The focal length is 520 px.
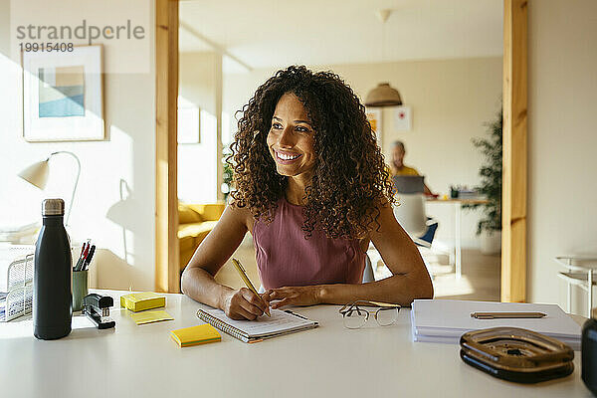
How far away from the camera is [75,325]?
1.15m

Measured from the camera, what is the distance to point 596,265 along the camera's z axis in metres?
2.83

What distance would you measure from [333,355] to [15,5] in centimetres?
343

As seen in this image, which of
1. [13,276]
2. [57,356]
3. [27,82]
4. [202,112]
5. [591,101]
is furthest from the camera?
[202,112]

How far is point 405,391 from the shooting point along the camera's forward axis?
31.6 inches

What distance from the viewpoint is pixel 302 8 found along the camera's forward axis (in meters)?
5.19

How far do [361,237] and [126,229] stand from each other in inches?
84.8

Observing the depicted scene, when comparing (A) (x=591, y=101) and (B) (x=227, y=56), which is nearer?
(A) (x=591, y=101)

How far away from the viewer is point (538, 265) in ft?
9.53

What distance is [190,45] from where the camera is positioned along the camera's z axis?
6.71m

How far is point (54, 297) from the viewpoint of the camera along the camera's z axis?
40.7 inches

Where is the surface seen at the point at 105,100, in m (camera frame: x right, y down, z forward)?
(-1.21, -0.62, 3.27)

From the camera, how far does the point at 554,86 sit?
285 centimetres

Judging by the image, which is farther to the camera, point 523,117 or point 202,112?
point 202,112

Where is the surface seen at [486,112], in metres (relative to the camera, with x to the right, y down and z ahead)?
(2.66, -1.22, 7.36)

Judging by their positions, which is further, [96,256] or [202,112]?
[202,112]

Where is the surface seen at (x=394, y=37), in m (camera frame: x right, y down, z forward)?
(1.18, -1.98, 6.36)

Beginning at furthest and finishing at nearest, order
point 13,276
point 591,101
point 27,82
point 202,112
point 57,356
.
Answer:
point 202,112 > point 27,82 > point 591,101 > point 13,276 > point 57,356

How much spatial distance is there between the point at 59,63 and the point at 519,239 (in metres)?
3.01

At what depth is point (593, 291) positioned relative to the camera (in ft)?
9.24

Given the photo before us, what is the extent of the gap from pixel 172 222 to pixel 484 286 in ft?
9.82

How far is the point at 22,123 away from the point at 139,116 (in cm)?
83

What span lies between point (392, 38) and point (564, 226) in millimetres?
4143
